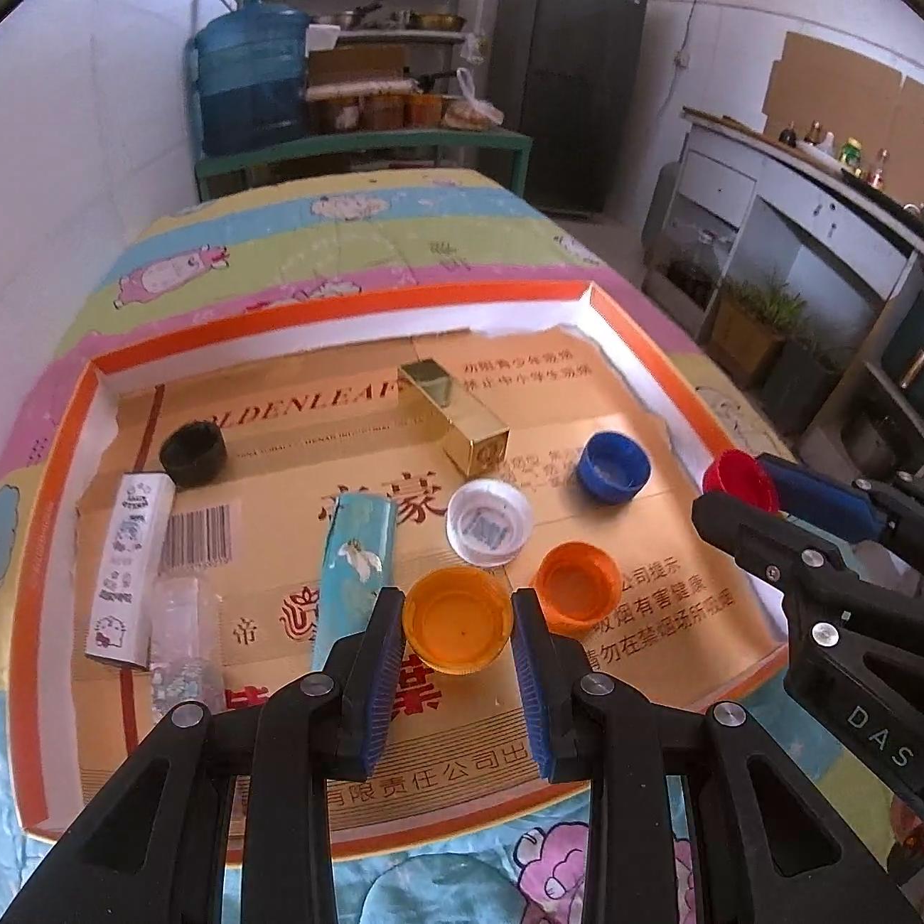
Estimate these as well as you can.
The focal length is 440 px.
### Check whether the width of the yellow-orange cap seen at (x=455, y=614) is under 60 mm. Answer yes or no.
yes

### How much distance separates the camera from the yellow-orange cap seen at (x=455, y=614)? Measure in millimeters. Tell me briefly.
Approximately 119 mm.

